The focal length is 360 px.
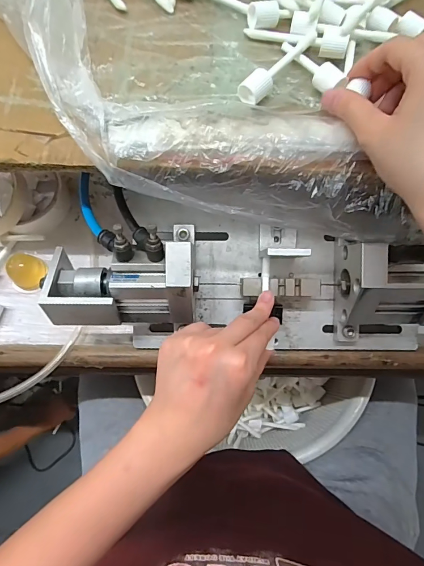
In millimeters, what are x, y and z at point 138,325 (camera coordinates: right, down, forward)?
(-74, 43, 363)

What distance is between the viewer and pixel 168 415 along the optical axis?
0.830 ft

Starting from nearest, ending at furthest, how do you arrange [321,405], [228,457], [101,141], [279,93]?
[101,141]
[279,93]
[228,457]
[321,405]

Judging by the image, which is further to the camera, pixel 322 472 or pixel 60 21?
pixel 322 472

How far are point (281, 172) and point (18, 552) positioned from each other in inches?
12.51

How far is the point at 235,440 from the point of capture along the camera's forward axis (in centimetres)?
55.2

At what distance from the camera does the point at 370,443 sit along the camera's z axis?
1.629ft

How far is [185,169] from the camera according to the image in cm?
25.7

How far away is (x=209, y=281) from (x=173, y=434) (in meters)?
0.154

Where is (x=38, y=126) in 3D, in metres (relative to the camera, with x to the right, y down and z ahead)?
(-0.132, -0.120, 0.279)

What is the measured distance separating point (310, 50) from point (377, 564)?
37.8 cm

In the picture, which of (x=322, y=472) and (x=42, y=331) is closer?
(x=42, y=331)

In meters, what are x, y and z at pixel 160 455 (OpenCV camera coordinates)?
(-0.035, 0.119, 0.252)

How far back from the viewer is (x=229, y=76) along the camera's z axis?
11.32 inches

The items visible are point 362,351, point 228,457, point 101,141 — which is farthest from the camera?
point 228,457

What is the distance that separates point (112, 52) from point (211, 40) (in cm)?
8.2

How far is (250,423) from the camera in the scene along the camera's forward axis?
570 millimetres

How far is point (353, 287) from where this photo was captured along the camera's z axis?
0.308 meters

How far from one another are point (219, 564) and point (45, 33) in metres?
0.366

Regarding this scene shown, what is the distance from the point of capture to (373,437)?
0.501 m

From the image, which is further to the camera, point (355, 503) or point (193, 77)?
point (355, 503)

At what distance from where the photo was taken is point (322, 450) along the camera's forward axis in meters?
0.508

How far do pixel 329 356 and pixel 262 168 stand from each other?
210mm
